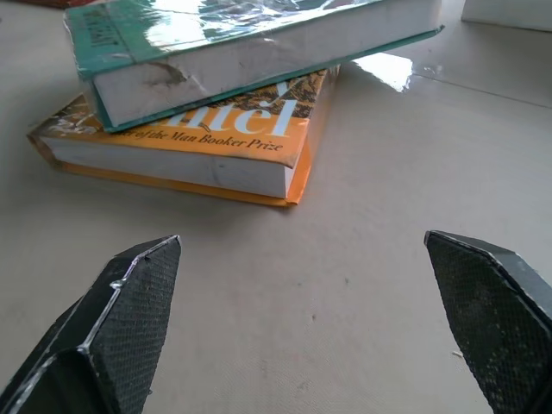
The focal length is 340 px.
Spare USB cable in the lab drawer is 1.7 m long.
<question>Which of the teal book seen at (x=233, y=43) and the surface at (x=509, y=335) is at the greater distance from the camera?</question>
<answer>the teal book seen at (x=233, y=43)</answer>
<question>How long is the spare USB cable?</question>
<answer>1.7 m</answer>
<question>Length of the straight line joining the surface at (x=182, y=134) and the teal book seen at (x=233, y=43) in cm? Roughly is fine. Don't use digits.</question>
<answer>six centimetres</answer>
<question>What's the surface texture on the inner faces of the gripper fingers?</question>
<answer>Fine bumpy grid, like textured grip pads</answer>
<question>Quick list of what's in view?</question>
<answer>Two stacked books, gripper fingers, pale tabletop, partial objects at the top edge</answer>
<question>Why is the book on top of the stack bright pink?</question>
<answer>It isn't pink, it's teal.</answer>
